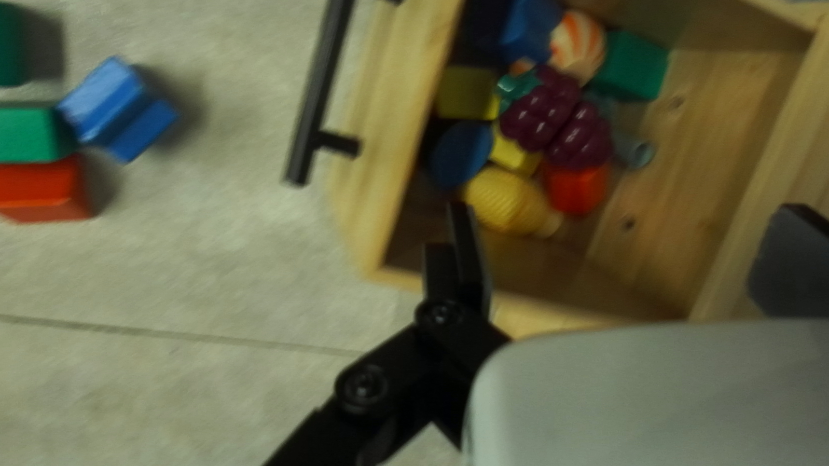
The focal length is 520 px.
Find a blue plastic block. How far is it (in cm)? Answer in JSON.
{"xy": [153, 121], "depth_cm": 27.3}
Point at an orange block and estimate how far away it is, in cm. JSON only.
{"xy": [34, 191], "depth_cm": 26.5}
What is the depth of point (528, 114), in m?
0.281
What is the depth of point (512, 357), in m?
0.078
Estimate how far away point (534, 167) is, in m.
0.316
